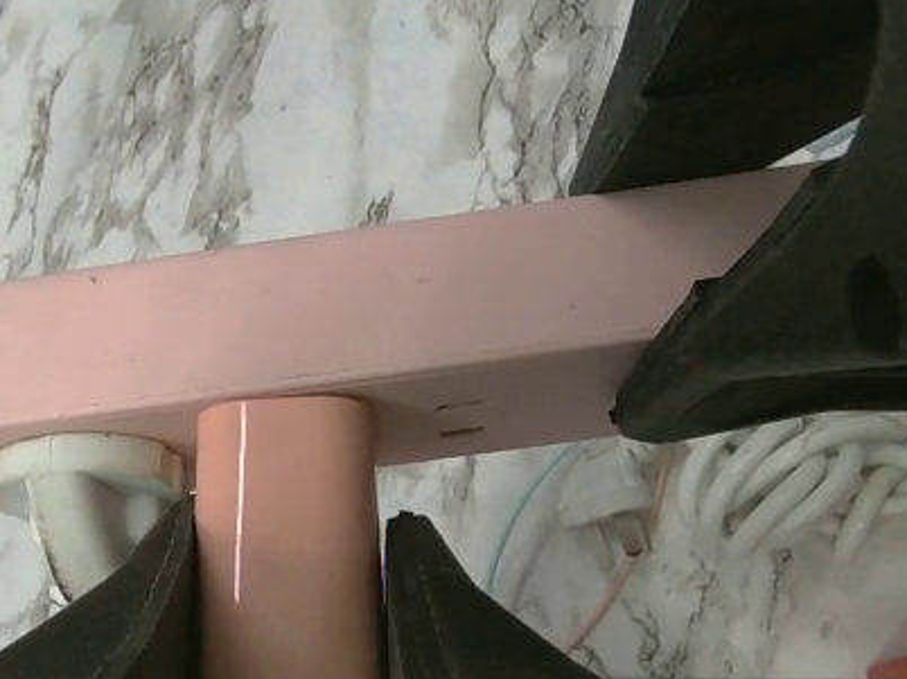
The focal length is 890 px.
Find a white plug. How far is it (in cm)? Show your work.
Location: (605, 495)
Opposite edges: (558, 505), (650, 505)
Apparent size = 650 − 558 = 92 px
True size ≈ 3.3 cm
Distance from the camera = focal length × true size ÷ apparent size = 890 × 3.3 ÷ 92 = 31.9 cm
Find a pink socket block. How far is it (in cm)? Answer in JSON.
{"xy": [486, 330], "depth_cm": 12.6}
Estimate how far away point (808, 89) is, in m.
0.116
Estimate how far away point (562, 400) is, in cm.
14.2
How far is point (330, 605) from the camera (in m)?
0.118
